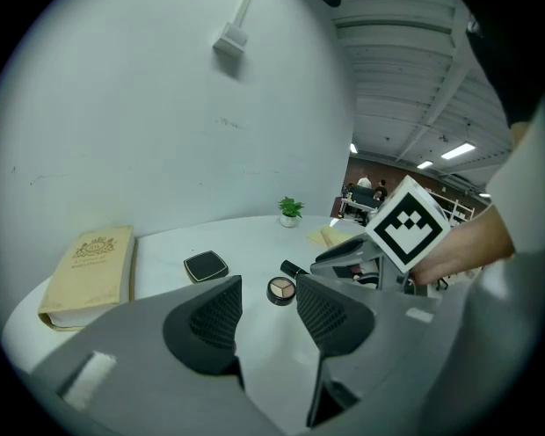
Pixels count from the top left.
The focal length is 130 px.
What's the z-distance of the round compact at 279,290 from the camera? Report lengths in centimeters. Approx. 20.7 cm.
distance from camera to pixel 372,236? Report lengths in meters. Approx. 0.117 m.
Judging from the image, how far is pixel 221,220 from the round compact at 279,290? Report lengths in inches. Approx. 12.9 in.
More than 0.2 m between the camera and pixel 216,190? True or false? True.
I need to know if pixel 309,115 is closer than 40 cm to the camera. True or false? False.
